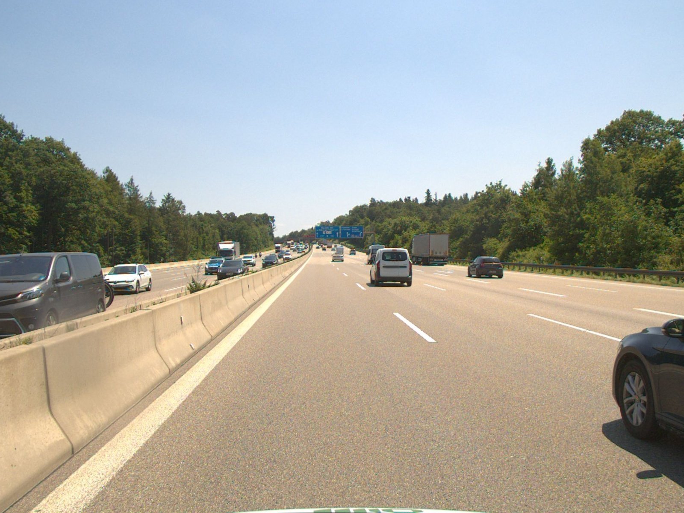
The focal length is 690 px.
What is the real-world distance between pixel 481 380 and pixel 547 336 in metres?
5.19

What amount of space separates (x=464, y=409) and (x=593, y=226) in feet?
195

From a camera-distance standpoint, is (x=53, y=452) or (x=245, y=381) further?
(x=245, y=381)

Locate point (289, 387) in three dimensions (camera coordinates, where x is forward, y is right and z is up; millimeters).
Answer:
(7989, -606, -1451)

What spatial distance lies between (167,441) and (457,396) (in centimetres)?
332

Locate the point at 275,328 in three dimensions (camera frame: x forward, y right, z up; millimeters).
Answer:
(14260, -1364, -1410)

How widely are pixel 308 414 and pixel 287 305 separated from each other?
13.7m

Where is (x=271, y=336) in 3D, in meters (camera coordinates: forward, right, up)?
(12.86, -1.32, -1.43)

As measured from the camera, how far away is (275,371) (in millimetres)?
9107

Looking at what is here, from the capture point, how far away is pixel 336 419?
6.43 m

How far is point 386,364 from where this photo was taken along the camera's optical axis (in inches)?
385

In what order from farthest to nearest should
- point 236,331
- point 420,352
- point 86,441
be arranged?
point 236,331, point 420,352, point 86,441

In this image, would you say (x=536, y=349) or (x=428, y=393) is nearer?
(x=428, y=393)

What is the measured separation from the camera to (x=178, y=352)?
30.9 ft

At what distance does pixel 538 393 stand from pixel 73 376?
16.2ft

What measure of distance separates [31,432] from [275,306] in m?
14.8

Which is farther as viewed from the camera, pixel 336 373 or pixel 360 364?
pixel 360 364

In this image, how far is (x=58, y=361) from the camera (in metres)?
5.38

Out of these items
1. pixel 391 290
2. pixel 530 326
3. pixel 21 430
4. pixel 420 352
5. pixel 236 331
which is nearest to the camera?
pixel 21 430

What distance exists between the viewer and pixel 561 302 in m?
22.5

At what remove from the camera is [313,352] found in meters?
10.8

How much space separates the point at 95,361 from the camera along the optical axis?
20.5 feet

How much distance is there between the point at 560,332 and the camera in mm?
13846
